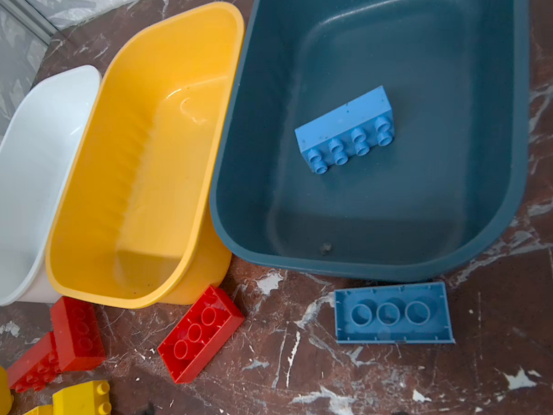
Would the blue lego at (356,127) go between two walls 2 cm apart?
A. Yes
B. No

B

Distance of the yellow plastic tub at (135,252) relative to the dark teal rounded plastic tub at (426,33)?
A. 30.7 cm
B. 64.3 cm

A

